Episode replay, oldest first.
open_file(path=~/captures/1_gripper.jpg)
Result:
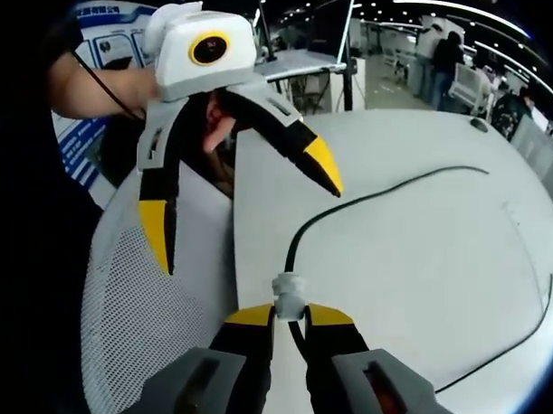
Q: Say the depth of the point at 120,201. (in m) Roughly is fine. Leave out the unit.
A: 0.17
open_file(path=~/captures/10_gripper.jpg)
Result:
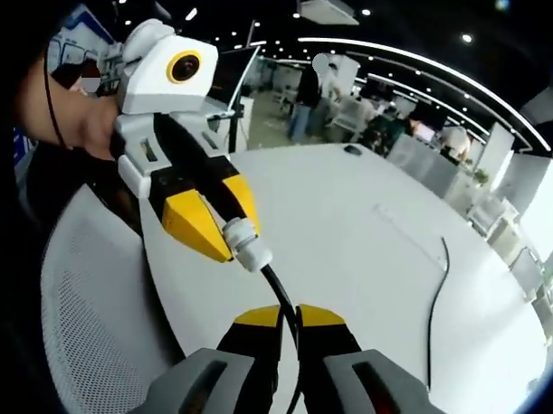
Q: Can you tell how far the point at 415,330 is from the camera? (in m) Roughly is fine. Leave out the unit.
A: 0.23
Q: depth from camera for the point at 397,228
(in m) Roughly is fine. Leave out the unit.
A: 0.47
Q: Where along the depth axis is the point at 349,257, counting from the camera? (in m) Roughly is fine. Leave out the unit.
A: 0.36
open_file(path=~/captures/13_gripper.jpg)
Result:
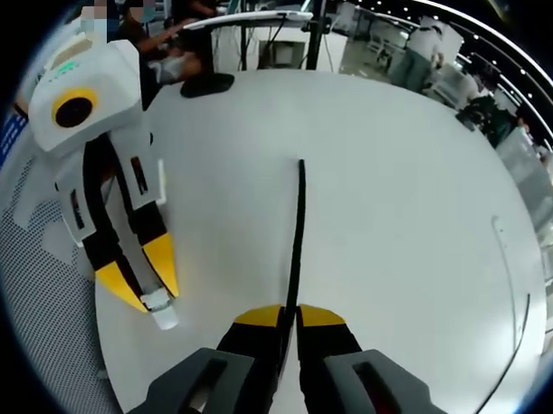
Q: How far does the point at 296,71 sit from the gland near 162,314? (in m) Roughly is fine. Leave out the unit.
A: 0.47
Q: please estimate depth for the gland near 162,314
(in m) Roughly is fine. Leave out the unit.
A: 0.11
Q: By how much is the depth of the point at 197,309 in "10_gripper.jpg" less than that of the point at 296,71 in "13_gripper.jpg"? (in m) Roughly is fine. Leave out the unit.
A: 0.12
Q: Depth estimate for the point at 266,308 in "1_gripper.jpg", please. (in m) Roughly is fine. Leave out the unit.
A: 0.10
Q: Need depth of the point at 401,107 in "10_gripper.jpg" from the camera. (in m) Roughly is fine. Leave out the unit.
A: 3.50
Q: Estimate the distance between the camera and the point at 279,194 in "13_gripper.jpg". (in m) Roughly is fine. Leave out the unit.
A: 0.17
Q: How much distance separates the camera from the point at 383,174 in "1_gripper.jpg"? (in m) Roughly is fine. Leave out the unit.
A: 0.31
